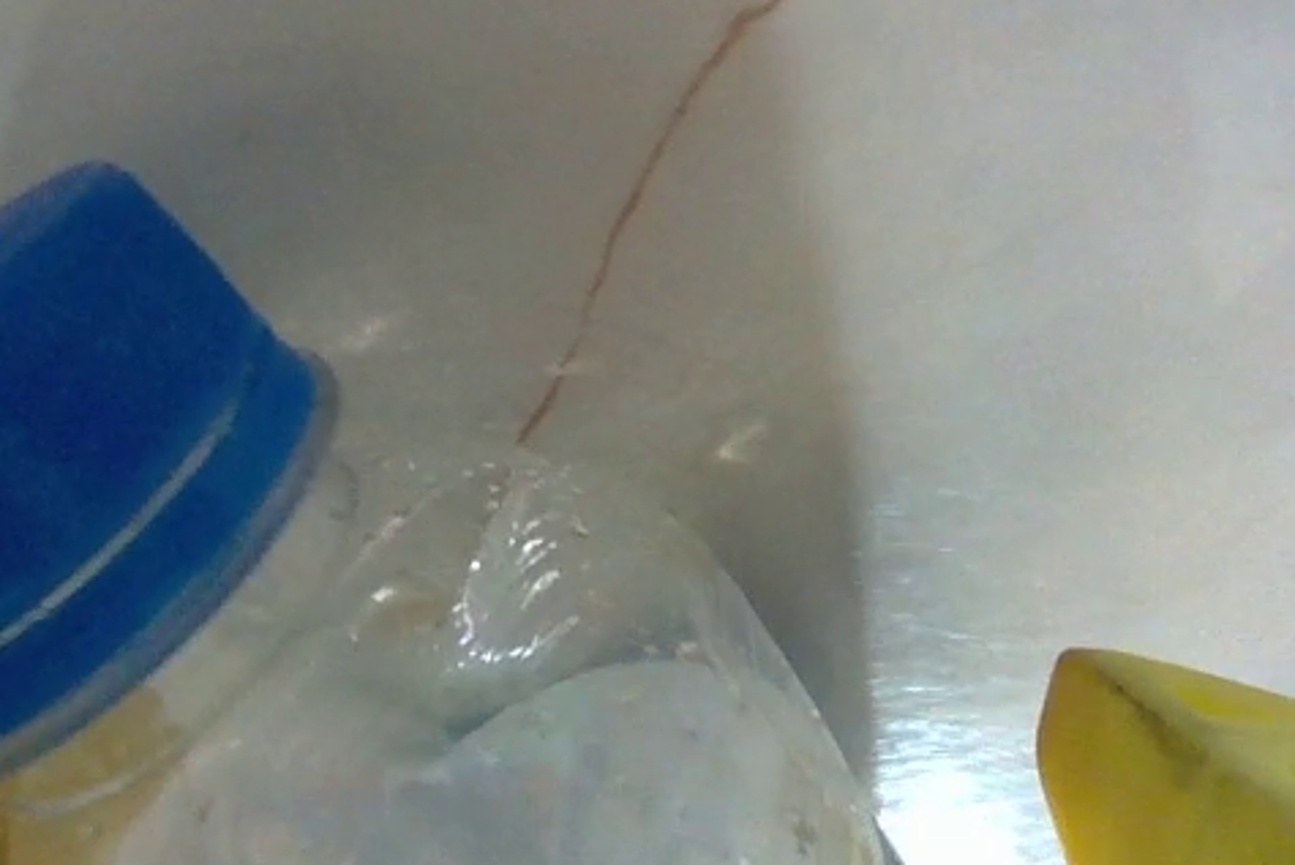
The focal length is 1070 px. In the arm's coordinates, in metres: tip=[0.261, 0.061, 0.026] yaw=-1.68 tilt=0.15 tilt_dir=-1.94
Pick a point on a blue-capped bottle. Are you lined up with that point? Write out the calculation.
Blue-capped bottle: at (295, 710)
Where the gripper would land: (587, 693)
Offset right in the image ~ -0.025 m
Offset up in the image ~ 0.003 m
Image right, in the arm's axes = (cos(yaw), sin(yaw)) = (cos(-1.68), sin(-1.68)) = (-0.109, -0.994)
Image up, in the arm's axes = (-sin(yaw), cos(yaw)) = (0.994, -0.109)
Move = offset right * image right + offset up * image up = -0.025 * (-0.109, -0.994) + 0.003 * (0.994, -0.109) = (0.006, 0.025) m
Target = tip + move = (0.261, 0.061) + (0.006, 0.025) = (0.267, 0.086) m
Distance to move = sqrt(0.006**2 + 0.025**2) = 0.026 m
Lined up (within 0.02 m)? 0.026 >= 0.02, so no
